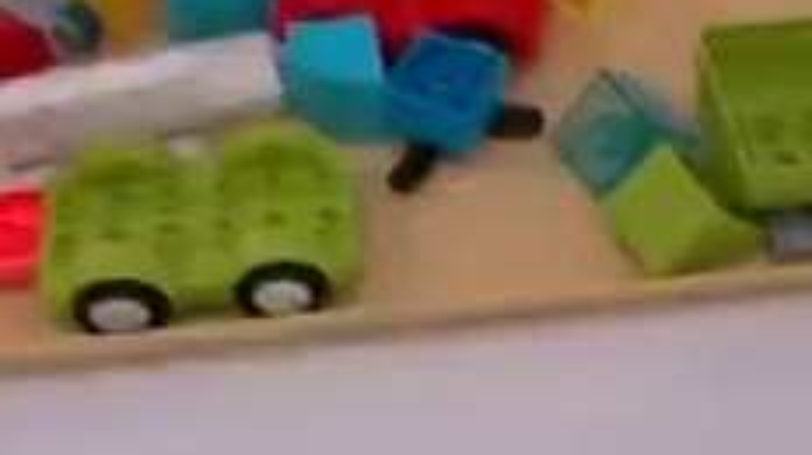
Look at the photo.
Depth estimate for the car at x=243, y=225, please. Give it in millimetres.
417

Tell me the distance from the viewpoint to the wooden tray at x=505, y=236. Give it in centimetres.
44.5

